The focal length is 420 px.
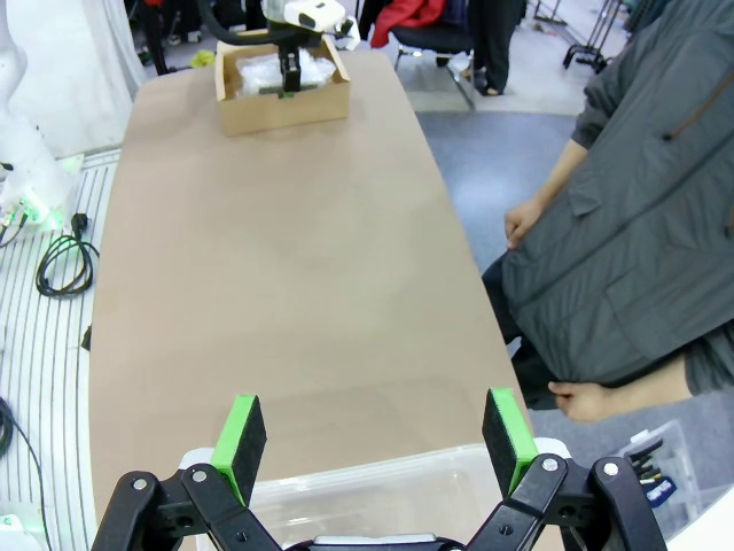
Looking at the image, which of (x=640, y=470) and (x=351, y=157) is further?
(x=640, y=470)

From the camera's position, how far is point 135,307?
1.814ft

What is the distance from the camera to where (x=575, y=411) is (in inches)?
24.66

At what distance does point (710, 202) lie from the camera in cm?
36.4

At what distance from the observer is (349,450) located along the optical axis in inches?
19.12

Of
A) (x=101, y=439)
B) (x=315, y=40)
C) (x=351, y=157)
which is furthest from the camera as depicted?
(x=351, y=157)

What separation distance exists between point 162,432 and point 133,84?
2145 millimetres

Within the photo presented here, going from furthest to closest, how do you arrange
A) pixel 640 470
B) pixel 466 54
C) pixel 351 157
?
pixel 466 54
pixel 640 470
pixel 351 157

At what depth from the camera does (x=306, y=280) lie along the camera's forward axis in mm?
596

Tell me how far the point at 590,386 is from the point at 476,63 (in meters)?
2.285

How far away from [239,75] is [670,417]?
2.037 m

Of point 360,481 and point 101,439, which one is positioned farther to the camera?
point 101,439

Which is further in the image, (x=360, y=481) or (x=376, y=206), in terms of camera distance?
(x=376, y=206)

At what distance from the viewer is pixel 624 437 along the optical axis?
1.403 m

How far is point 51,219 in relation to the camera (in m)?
0.753

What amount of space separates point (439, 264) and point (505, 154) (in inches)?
66.83

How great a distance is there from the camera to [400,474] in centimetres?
40.0

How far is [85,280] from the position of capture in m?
0.703

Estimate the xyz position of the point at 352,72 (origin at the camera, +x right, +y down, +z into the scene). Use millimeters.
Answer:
(-34, -472, 861)

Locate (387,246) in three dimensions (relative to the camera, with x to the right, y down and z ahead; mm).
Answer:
(29, -56, 635)

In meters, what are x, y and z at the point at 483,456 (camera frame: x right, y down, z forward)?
(0.120, 0.179, 0.398)

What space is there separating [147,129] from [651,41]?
90.8 centimetres

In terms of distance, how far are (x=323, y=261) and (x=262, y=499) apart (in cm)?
34.5
